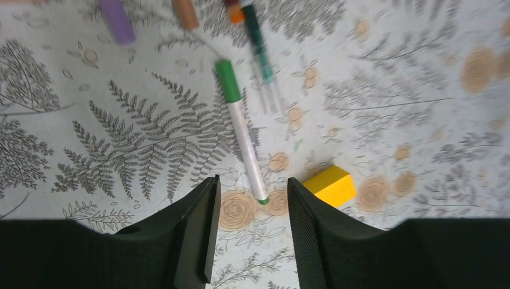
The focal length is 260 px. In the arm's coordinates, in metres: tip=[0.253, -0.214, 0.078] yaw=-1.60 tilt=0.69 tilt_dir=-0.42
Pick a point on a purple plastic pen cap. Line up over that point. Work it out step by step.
Purple plastic pen cap: at (117, 21)
Where the gripper would land: (228, 150)
Offset right in the picture ≈ -0.072 m
Offset up in the picture ≈ 0.092 m
Picture right, in the arm's axes = (cos(yaw), sin(yaw)) = (cos(-1.60), sin(-1.60)) = (-0.029, -1.000)
Picture up, in the arm's axes = (-sin(yaw), cos(yaw)) = (1.000, -0.029)
Move = offset right × picture right + offset up × picture up = -0.072 × (-0.029, -1.000) + 0.092 × (1.000, -0.029) = (0.094, 0.069) m
New position = tip + move = (0.253, -0.214) + (0.094, 0.069) = (0.347, -0.145) m
Length of the move = √(0.094² + 0.069²) = 0.117 m
Lined up to begin with (within 0.02 m)? 0.117 ≥ 0.02, so no
